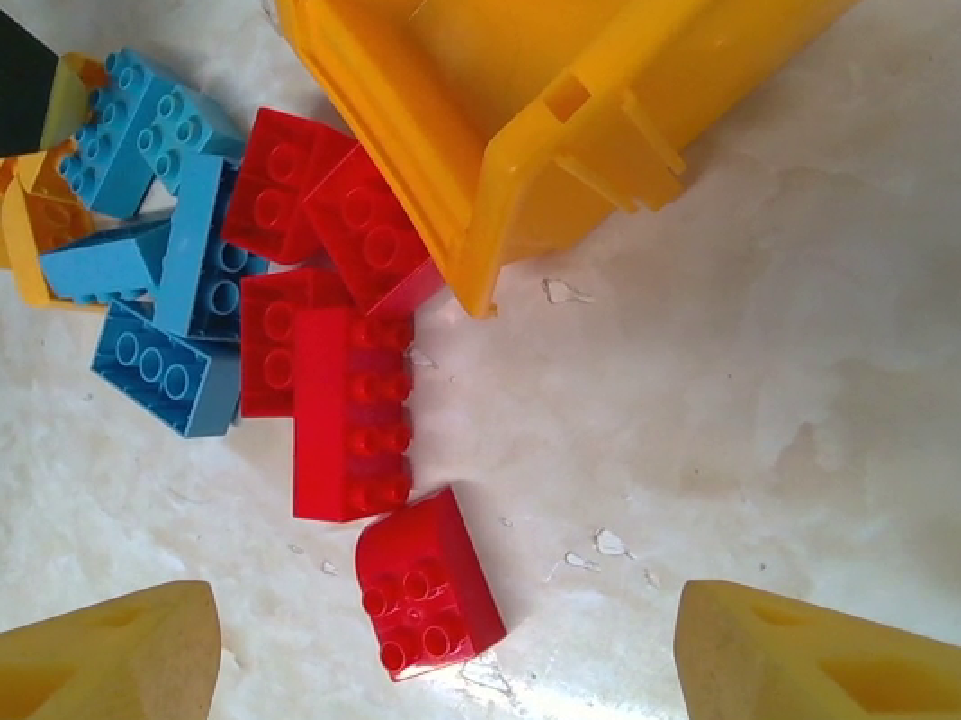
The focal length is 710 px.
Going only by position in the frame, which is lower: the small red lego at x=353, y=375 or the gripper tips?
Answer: the gripper tips
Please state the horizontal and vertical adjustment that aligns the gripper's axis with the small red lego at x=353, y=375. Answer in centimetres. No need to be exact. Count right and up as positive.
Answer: (-3, -3)
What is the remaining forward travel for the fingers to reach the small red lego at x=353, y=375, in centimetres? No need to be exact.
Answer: 12
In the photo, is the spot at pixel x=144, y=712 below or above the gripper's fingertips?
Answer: below
